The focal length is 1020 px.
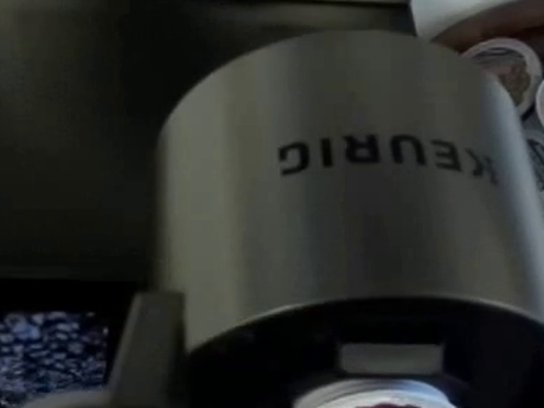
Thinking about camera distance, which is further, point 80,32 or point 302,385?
point 80,32

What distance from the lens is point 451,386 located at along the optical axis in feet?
0.85

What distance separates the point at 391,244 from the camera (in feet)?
0.78

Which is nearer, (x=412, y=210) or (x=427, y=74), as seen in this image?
(x=412, y=210)

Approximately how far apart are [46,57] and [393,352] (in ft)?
0.81

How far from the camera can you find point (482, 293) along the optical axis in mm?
236

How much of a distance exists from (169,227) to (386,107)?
6.7 cm

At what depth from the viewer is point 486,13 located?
0.54 m

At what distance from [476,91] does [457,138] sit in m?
0.03

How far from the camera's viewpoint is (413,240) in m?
0.24

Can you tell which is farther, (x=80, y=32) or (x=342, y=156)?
(x=80, y=32)

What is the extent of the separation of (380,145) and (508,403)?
0.08m

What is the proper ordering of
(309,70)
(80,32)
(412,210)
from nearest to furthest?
(412,210) < (309,70) < (80,32)

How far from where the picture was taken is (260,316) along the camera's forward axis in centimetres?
23.4

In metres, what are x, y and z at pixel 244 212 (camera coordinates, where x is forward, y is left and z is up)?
(0.256, 0.007, -0.002)

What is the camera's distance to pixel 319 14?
0.48 meters

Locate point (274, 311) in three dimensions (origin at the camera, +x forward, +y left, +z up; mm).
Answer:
(233, -1, -25)

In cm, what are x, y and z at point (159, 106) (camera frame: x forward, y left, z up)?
(42.6, 4.7, 4.1)

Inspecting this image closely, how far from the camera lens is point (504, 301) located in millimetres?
237

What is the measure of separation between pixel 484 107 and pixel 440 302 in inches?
2.93

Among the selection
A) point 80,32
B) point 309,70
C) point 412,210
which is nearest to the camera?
point 412,210

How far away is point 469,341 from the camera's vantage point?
0.25 metres

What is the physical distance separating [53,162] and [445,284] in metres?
0.21
